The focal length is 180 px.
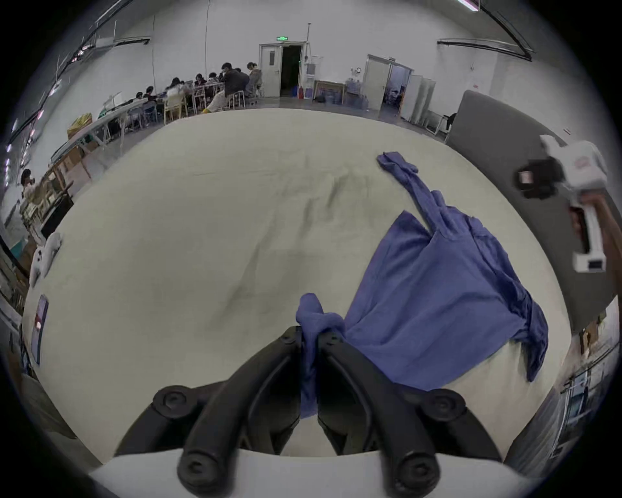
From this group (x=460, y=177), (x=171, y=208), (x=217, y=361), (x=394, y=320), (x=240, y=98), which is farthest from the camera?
(x=240, y=98)

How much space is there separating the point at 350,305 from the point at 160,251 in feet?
0.858

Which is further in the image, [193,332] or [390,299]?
[390,299]

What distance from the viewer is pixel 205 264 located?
0.203 metres

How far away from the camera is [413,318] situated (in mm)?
172

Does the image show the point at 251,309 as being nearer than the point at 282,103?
Yes

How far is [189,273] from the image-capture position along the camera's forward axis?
0.633 ft

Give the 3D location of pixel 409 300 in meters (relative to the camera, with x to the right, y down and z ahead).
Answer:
(0.112, 0.058, 0.185)

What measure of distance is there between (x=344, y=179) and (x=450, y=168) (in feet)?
1.926

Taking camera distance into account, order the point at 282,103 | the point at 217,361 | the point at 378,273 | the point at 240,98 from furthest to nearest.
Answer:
the point at 282,103
the point at 240,98
the point at 378,273
the point at 217,361

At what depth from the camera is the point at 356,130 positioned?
654 mm

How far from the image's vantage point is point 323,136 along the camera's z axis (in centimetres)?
53.4

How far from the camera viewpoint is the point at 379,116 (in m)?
4.370

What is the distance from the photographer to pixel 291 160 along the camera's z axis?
1.286 feet

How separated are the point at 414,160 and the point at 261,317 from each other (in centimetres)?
65.8

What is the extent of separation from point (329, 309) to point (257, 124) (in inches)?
29.62

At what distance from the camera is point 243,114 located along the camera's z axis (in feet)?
2.479

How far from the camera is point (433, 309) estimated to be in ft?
0.579

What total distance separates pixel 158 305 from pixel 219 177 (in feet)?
0.896

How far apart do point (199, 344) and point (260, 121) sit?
81.5cm

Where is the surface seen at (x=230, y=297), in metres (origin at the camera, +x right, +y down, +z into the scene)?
(-0.087, 0.052, 0.182)

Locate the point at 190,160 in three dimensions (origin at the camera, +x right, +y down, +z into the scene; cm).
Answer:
(-32.1, -23.8, 38.3)
